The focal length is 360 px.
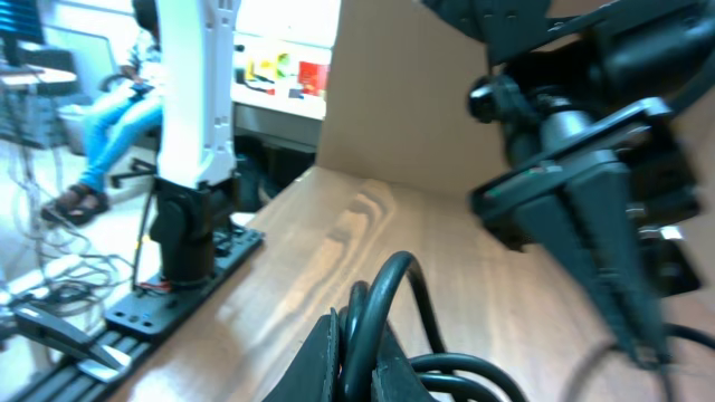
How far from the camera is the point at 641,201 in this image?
0.18 meters

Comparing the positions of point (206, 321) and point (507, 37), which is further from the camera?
point (206, 321)

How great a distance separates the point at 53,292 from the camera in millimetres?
1425

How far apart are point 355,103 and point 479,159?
12.54 inches

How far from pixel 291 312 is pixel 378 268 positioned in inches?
6.61

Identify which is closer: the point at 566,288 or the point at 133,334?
the point at 133,334

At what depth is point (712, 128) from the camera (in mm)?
683

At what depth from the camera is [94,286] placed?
4.905 ft

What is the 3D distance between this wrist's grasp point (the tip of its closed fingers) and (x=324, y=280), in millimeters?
437

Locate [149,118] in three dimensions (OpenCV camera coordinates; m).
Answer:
(-1.164, -0.463, 2.047)

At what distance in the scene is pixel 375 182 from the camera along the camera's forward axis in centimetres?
90.3

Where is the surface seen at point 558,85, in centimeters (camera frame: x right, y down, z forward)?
(13.0, -7.3, 22.9)

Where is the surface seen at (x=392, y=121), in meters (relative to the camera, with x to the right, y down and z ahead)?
(0.092, -0.187, 0.857)

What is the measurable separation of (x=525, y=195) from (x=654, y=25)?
139 mm

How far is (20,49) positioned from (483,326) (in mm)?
1654

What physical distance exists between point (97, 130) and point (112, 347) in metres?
2.15

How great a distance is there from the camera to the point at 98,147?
6.739 feet

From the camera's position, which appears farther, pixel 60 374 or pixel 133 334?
pixel 133 334

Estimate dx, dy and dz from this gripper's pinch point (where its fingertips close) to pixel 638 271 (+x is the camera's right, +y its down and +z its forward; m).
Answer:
(0.118, -0.005, 0.054)

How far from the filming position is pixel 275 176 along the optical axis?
2.43m

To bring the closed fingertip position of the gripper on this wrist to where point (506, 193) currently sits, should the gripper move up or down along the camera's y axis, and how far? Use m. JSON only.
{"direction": "up", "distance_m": 0.038}

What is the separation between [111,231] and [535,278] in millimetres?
2040

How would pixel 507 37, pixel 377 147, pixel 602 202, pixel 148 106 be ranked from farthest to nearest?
pixel 148 106
pixel 377 147
pixel 507 37
pixel 602 202

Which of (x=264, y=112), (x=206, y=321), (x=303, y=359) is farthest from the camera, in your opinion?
(x=264, y=112)

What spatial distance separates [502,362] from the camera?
0.43 m

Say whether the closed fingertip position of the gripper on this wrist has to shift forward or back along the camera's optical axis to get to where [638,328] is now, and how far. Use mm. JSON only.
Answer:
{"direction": "forward", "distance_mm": 52}

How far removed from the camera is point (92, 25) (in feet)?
8.66
